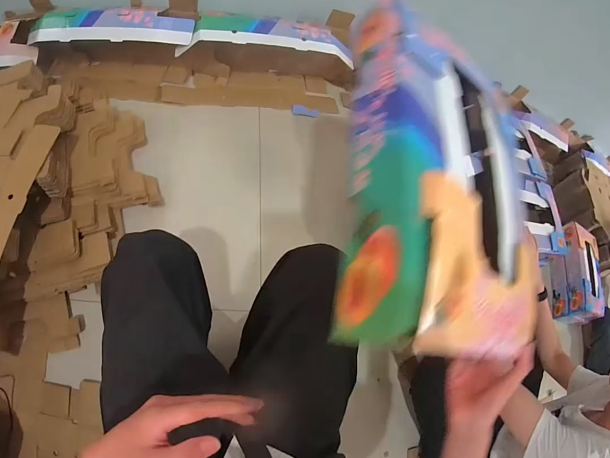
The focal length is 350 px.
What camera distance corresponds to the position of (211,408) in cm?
24.1

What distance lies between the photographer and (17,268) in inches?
23.30

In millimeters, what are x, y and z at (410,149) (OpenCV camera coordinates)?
(90, -66, 276)

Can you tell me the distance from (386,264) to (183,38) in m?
0.83

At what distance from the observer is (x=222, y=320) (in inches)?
30.26

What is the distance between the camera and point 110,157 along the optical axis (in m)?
0.77

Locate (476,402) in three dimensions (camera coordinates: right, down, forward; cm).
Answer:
(21.2, 19.5, 33.6)

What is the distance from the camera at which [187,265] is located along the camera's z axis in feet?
1.34

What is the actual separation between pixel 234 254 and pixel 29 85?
0.73 m

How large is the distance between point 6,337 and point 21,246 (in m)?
0.23

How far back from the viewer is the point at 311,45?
2.794 feet

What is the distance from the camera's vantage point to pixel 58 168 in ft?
2.12

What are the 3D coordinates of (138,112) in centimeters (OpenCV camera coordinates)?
(-47.9, -35.9, 90.3)

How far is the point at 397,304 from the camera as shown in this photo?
23.4cm

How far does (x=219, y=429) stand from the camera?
37.0 cm
